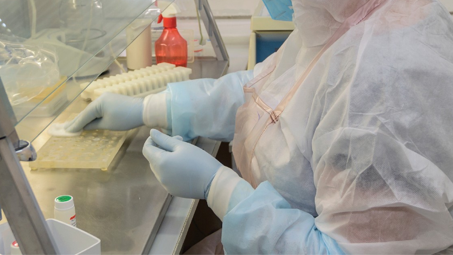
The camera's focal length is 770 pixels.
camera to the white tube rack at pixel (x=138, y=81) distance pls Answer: 1.452 m
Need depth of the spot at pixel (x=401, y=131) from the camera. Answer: 0.926 m
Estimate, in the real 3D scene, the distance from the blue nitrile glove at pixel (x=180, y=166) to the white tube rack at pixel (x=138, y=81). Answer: 0.392 m
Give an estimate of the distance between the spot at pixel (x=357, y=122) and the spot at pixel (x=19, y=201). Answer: 0.423 m
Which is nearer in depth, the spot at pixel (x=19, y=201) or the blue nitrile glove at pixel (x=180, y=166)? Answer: the spot at pixel (x=19, y=201)
